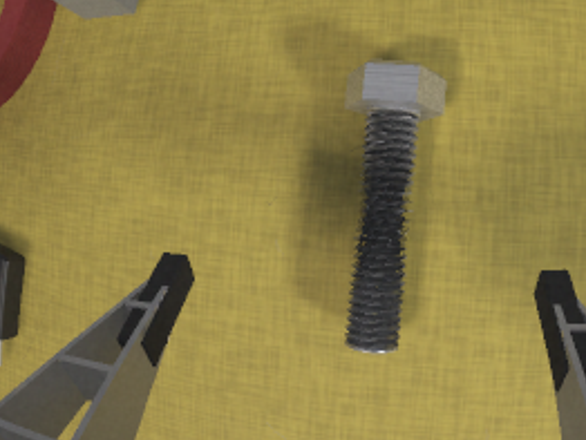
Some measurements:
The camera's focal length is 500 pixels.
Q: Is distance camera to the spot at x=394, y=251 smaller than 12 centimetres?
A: no
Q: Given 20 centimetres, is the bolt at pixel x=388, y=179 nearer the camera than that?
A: yes
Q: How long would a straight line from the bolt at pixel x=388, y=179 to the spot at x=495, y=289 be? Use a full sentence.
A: The actual distance between the bolt at pixel x=388, y=179 and the spot at x=495, y=289 is close to 6.0 centimetres.
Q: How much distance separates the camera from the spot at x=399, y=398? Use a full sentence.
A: From where the picture was taken, the spot at x=399, y=398 is about 18.4 centimetres away.
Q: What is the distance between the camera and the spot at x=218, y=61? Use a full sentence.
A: The spot at x=218, y=61 sits 20.8 centimetres from the camera.
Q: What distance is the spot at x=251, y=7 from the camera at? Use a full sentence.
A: In this image, the depth of the spot at x=251, y=7 is roughly 20.4 centimetres.
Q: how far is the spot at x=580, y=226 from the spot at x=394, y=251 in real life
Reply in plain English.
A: Straight-line distance, the spot at x=394, y=251 to the spot at x=580, y=226: 7.3 centimetres.
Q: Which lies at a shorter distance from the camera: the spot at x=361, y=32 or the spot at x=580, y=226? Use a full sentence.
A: Of the spot at x=580, y=226 and the spot at x=361, y=32, the one nearer the lens is the spot at x=580, y=226.
